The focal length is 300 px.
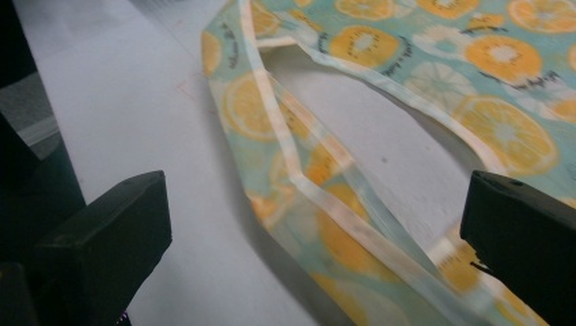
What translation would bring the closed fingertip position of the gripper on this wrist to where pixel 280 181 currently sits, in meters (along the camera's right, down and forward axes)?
(-0.012, 0.002, 0.025)

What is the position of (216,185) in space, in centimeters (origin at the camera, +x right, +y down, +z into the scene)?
(-4.1, 1.3, 17.2)

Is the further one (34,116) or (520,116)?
(34,116)

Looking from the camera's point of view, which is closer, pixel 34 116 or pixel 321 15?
pixel 321 15

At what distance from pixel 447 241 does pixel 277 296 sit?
85mm

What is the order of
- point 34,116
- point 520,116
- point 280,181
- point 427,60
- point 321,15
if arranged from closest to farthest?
point 280,181, point 520,116, point 427,60, point 321,15, point 34,116

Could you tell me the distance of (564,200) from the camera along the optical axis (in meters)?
0.137

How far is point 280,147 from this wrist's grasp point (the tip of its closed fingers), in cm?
3.6

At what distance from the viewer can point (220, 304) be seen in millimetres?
138

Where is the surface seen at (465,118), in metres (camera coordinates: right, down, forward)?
(0.101, -0.025, 0.167)

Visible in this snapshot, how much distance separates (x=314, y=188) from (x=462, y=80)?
0.122m

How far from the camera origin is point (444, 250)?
137 millimetres

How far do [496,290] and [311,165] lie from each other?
0.096 m

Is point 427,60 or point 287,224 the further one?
point 427,60

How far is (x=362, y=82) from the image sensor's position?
0.204m

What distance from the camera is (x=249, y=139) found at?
0.148m

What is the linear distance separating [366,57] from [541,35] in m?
0.127

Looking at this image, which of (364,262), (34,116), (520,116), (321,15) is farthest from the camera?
(34,116)

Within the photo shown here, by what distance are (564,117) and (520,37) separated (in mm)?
76

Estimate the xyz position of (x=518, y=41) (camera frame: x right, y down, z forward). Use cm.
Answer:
(16.3, -8.6, 20.7)

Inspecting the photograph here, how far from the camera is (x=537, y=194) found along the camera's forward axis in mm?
72

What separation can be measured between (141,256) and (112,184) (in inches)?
4.94

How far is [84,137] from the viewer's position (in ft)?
0.655

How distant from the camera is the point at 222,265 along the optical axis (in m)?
0.148

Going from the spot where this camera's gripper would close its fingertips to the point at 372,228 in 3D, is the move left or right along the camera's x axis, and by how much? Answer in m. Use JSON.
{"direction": "right", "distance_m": 0.022}

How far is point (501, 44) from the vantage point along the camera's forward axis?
20.6 centimetres

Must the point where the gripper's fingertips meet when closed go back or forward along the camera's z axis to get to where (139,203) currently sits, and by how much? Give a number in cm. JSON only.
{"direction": "back", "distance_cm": 3.9}
